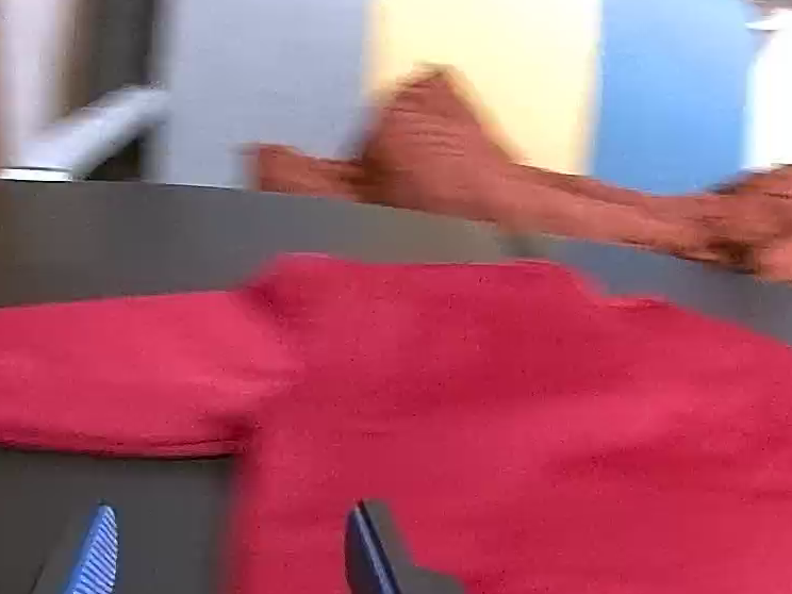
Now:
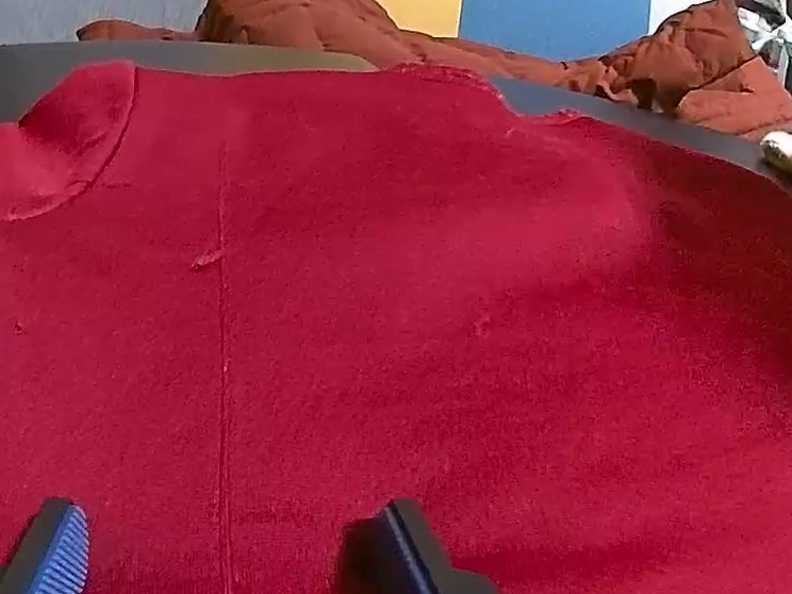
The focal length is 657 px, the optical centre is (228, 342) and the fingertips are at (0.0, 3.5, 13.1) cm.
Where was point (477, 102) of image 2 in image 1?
[576, 292]
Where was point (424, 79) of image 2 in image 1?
[540, 269]
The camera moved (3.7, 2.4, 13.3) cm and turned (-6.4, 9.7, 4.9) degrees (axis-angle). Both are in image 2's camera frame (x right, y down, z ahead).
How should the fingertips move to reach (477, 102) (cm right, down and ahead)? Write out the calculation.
Same point in image 1: (576, 292)
Lens distortion: too large to triangulate
Estimated depth ~ 28.7 cm
Right of the camera ~ 12.1 cm
Down from the camera ~ -11.7 cm
Offset = (right, down, depth) - fingertips = (12.1, -11.7, 28.7) - (0.0, 3.5, 13.1) = (12.1, -15.2, 15.6) cm
Between the fingers? no
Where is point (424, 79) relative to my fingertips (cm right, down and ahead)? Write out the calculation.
Same point in image 1: (540, 269)
Lens distortion: too large to triangulate
Estimated depth ~ 30.3 cm
Right of the camera ~ 9.9 cm
Down from the camera ~ -13.4 cm
Offset = (right, down, depth) - fingertips = (9.9, -13.4, 30.3) - (0.0, 3.5, 13.1) = (9.9, -16.9, 17.2) cm
Between the fingers? no
